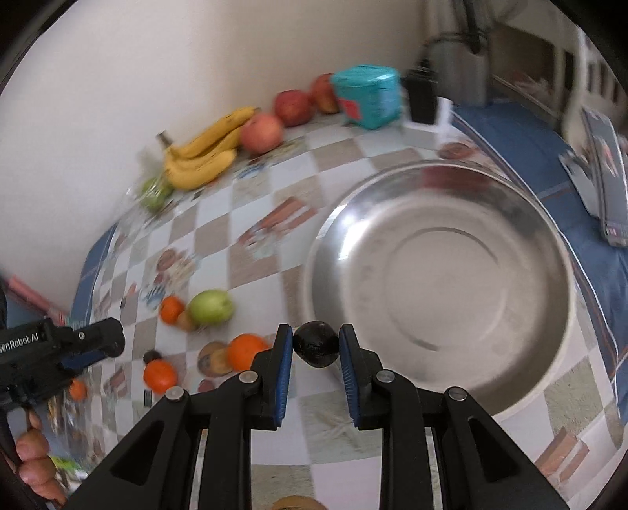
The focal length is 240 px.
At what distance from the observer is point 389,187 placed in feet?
0.714

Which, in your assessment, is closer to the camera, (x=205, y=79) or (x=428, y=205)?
(x=428, y=205)

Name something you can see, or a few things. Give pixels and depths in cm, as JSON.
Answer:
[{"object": "steel bowl", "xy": [440, 282], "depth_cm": 18.4}]

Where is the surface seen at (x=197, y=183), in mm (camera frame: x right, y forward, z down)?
(-210, 382, -157)

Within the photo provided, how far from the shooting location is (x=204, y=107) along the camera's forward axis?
38.2 cm

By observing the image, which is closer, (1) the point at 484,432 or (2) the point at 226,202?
(1) the point at 484,432

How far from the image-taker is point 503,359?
0.134 meters

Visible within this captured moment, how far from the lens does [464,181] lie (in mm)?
192

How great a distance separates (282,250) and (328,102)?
28.9 centimetres

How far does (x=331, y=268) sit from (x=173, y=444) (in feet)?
0.591

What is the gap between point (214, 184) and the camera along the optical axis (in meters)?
0.377

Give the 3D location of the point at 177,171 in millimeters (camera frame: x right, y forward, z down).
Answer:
(-262, 385, -191)

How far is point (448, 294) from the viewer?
0.581 feet

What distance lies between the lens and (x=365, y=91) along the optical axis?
0.251 metres

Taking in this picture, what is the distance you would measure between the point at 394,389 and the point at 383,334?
115 mm

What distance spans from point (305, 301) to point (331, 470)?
0.462ft

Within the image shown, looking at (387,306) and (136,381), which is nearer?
(387,306)

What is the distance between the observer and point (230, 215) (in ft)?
1.035
